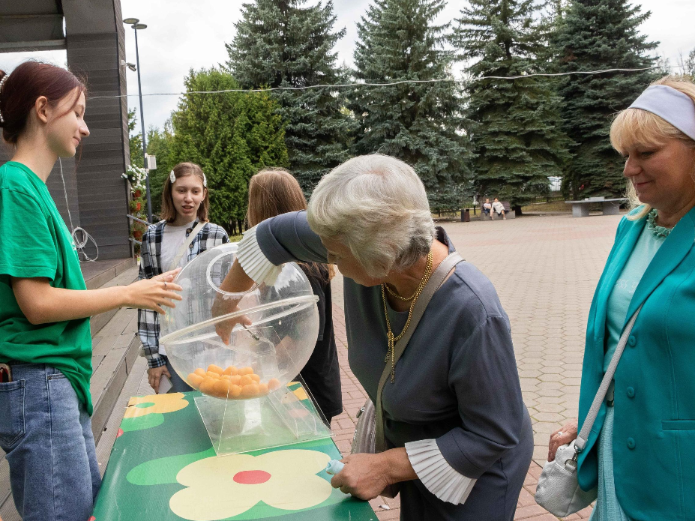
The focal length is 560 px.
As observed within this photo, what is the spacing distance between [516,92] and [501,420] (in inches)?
1202

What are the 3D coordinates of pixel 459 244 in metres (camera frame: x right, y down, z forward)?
(3.41, -0.50, 16.83)

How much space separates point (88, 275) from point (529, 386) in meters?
5.74

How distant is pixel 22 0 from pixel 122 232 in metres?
4.66

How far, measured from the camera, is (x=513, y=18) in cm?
3004

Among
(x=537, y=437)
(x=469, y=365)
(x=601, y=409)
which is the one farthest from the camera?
(x=537, y=437)

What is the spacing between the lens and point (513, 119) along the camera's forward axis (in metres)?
29.2

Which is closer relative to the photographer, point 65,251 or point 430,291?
point 430,291

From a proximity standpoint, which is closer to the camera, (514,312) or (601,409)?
(601,409)

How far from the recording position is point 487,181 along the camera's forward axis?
97.9ft

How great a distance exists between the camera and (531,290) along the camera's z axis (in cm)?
923

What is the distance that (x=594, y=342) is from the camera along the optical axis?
1706 millimetres

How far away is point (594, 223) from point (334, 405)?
21.1 meters

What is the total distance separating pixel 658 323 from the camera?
56.8 inches

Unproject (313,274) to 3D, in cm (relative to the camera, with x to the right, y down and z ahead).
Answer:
(-16, 7, 258)

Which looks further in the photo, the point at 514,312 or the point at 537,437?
the point at 514,312

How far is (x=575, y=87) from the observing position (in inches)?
1155

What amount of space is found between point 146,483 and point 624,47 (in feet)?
107

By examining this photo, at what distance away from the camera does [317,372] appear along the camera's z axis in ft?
8.80

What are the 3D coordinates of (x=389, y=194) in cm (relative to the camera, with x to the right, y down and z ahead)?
(9, -15, 125)

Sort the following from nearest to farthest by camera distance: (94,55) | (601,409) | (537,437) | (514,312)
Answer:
1. (601,409)
2. (537,437)
3. (514,312)
4. (94,55)

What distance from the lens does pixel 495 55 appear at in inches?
1172

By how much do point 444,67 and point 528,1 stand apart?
5.72 metres
